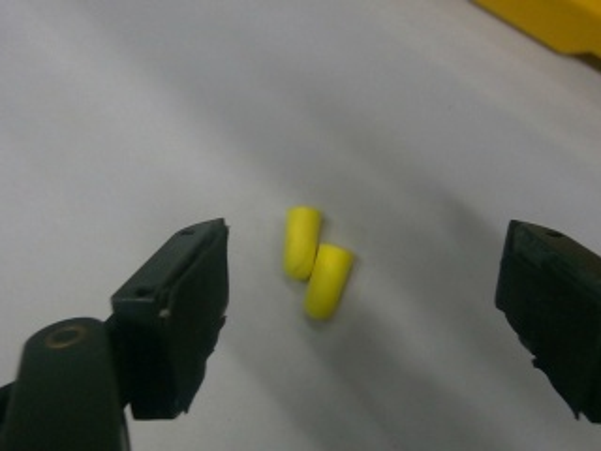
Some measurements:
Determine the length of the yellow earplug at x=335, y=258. Maybe 2.4 cm.
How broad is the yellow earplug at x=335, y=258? Approximately 1.1 cm.
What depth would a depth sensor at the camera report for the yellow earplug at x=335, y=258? The camera is 13.6 cm from the yellow earplug at x=335, y=258.
